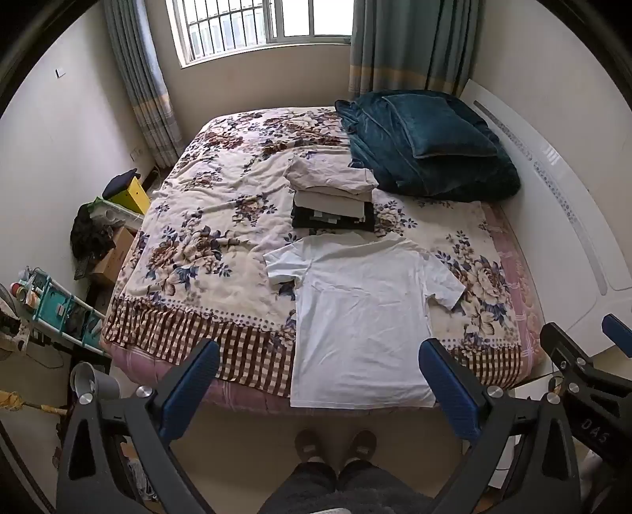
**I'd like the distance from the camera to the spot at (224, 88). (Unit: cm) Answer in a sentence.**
From where the picture was taken, the spot at (224, 88) is about 131 cm away.

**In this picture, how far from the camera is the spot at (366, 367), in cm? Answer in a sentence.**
The z-distance from the camera to the spot at (366, 367) is 61 cm.

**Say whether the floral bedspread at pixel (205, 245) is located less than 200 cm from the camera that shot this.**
yes

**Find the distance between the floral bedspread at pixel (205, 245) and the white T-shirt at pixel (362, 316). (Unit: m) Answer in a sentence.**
A string stretched from the floral bedspread at pixel (205, 245) to the white T-shirt at pixel (362, 316) would measure 0.60 m.

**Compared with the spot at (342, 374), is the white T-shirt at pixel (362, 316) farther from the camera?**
yes

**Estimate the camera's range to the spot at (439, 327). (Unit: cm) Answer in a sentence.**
The distance from the camera to the spot at (439, 327) is 67 cm.

